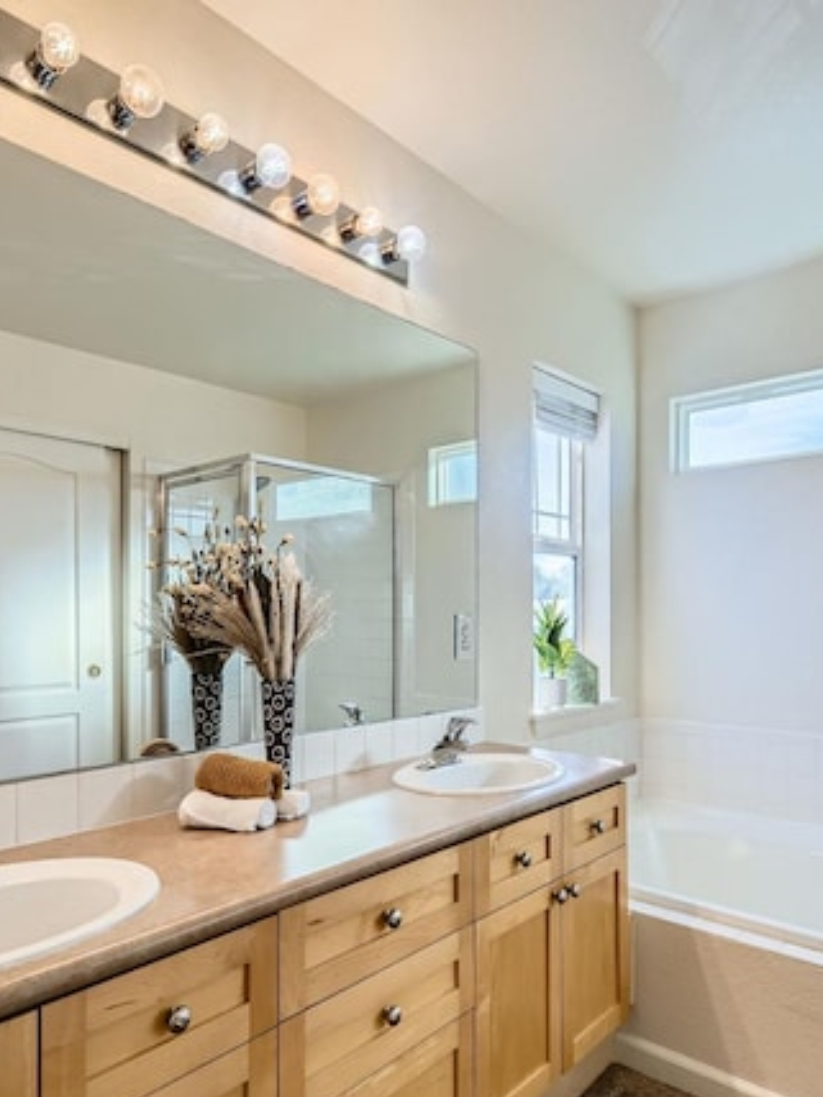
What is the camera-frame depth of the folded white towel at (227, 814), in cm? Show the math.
Opposite edges: (178, 807), (276, 818)
True size across the view: about 18.5 cm
Size in pixels = sqrt((276 - 178)^2 + (818 - 807)^2) = 99 px
Focal length: about 790 px
Distance = focal length * true size / size in pixels = 790 * 18.5 / 99 = 147.6 cm
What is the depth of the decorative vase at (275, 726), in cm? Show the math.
Opposite edges: (286, 679), (286, 787)
True size across the view: about 23.8 cm
Size in pixels = 787 - 679 = 108 px
Distance = focal length * true size / size in pixels = 790 * 23.8 / 108 = 174.1 cm
